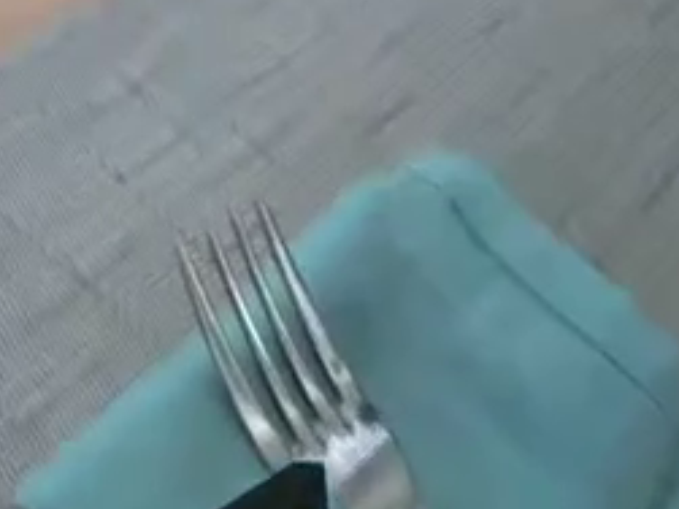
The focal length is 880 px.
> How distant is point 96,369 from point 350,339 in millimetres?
~54 millimeters
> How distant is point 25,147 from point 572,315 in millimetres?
~135 millimeters
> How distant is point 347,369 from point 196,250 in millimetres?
~45 millimeters
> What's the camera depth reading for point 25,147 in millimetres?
~207 millimeters
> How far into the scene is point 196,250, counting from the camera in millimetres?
~206 millimeters
